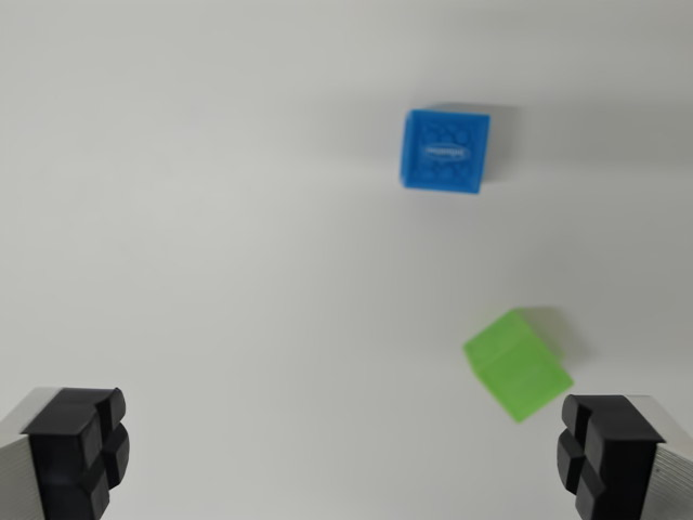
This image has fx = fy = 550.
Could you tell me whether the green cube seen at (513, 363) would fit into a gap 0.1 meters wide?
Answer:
Yes.
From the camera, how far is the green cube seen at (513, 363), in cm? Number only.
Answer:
41
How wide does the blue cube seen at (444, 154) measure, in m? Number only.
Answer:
0.06
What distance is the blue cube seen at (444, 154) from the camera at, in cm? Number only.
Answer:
38
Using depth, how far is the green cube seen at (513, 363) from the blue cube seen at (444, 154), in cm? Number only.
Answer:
16
